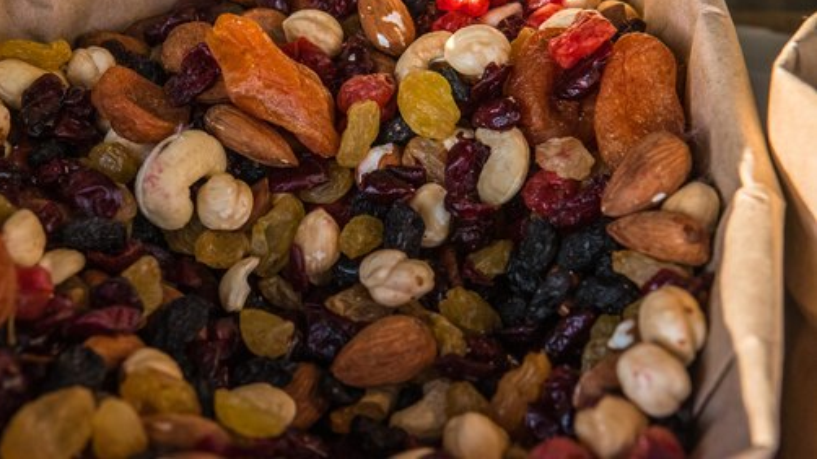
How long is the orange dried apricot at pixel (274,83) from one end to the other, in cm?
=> 4.0 centimetres end to end.
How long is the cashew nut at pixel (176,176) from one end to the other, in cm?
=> 2.3 centimetres end to end.
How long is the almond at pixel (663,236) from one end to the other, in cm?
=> 2.2 centimetres end to end.
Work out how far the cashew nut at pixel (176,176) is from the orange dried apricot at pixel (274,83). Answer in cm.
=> That's roughly 3.2 centimetres.
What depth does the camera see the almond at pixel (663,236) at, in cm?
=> That's 34.5 centimetres.
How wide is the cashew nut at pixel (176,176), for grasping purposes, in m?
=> My estimate is 0.014 metres.
